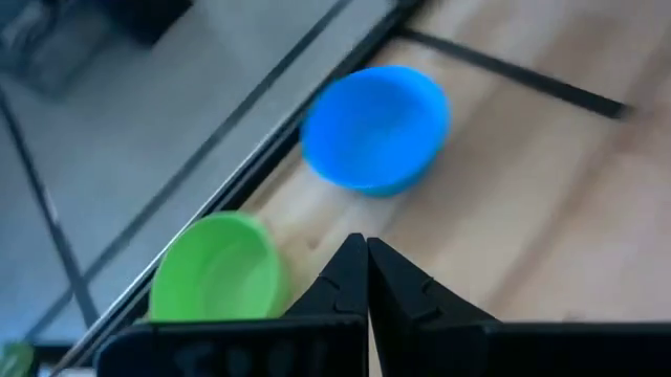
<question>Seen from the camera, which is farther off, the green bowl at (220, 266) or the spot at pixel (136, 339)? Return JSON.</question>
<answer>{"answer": "green bowl at (220, 266)"}</answer>
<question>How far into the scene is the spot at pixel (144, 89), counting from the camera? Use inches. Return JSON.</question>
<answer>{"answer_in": 79.2}</answer>
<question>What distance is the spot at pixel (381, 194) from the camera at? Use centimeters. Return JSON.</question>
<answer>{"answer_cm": 28.8}</answer>
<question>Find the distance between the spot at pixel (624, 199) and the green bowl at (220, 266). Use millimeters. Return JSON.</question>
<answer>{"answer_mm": 336}</answer>
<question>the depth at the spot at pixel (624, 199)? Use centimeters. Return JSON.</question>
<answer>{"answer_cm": 24.3}</answer>
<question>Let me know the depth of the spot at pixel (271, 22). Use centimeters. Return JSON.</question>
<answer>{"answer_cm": 188.3}</answer>
